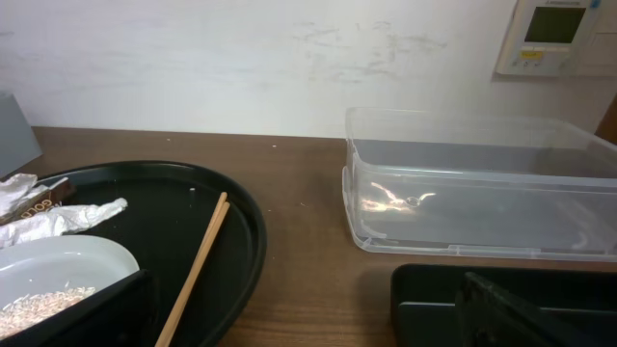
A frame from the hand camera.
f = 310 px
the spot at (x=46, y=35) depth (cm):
53.9
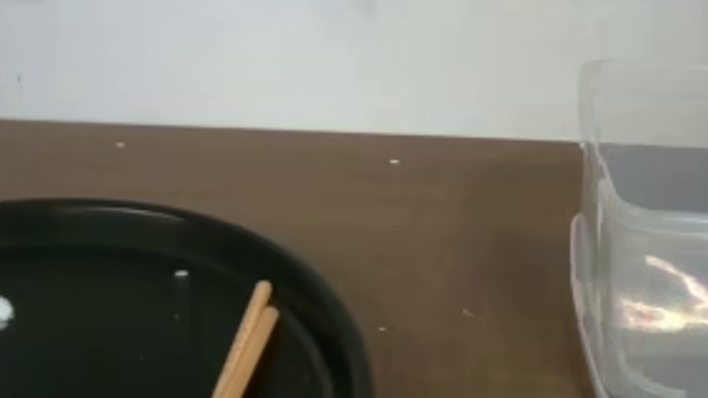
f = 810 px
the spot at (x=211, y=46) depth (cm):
61.8
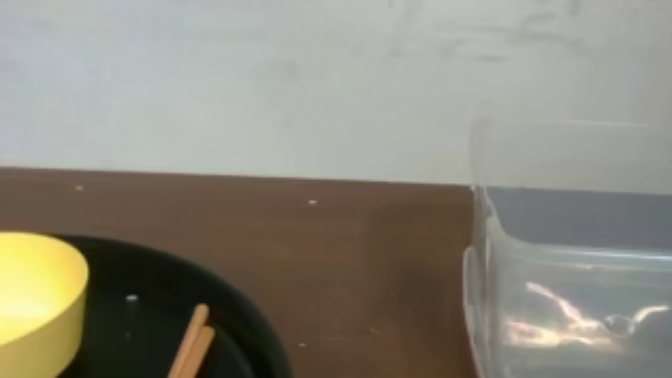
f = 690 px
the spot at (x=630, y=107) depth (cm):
58.1
